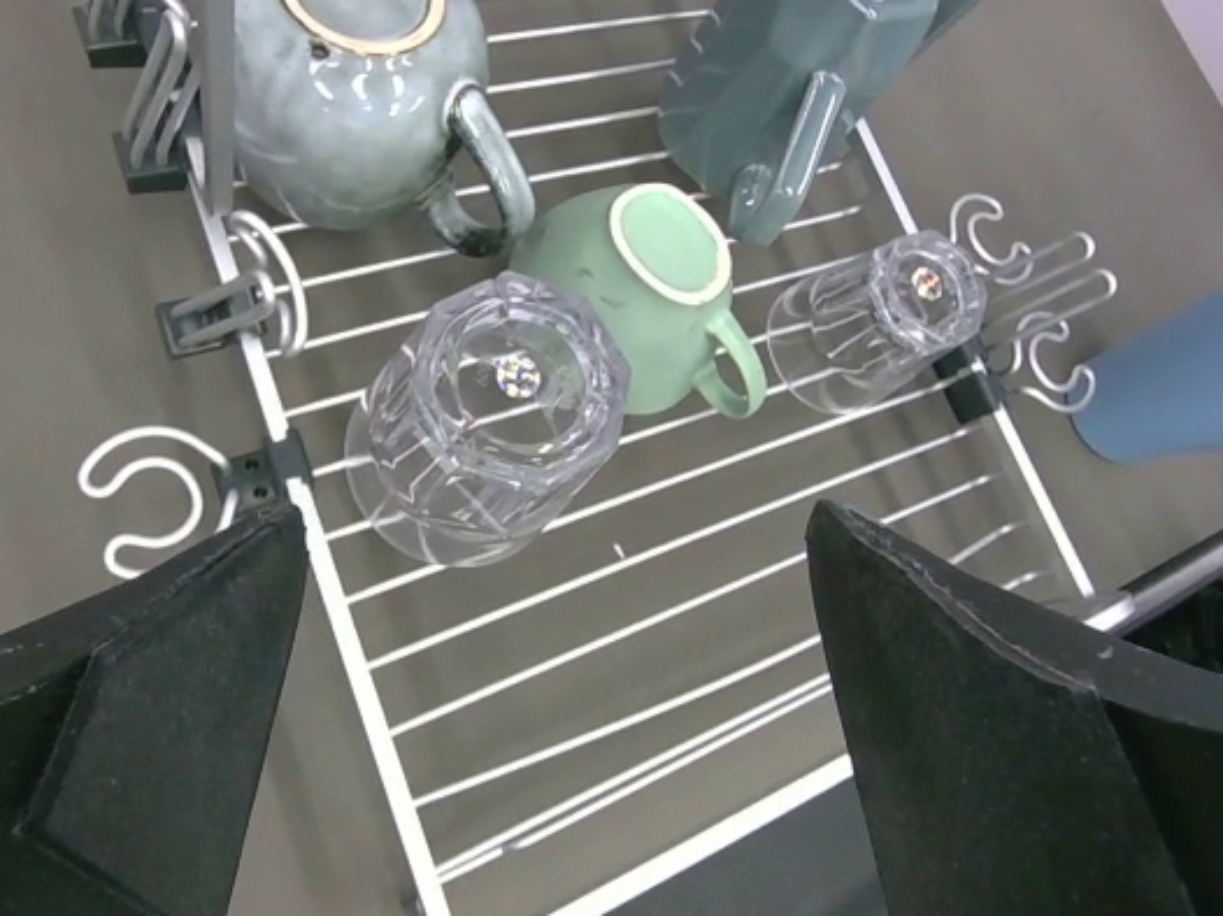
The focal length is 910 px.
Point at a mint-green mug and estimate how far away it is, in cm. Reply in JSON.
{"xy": [638, 249], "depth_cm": 32.1}
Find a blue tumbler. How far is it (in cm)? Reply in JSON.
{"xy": [1191, 384], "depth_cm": 42.9}
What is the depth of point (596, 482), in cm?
40.2
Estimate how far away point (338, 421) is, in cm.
37.5
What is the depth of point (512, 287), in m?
0.268
